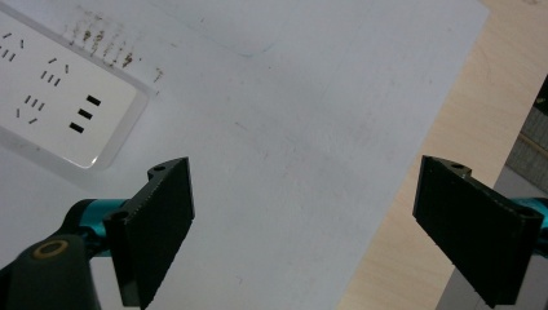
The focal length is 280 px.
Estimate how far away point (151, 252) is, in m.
0.07
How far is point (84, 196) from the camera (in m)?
0.27
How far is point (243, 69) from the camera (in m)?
0.29
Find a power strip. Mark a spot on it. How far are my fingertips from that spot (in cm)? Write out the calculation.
Where the fingertips would meet: pixel (295, 171), depth ≈ 11.2 cm
Power strip: pixel (71, 106), depth ≈ 24.4 cm
Ahead = object depth − fingertip depth = 24.4 − 11.2 = 13.2 cm
Right of the fingertips ≈ -18.5 cm
Down from the fingertips ≈ -4.9 cm
Distance = √(ahead² + right² + down²) = √(13.2² + (-18.5)² + (-4.9)²) = 23.2 cm
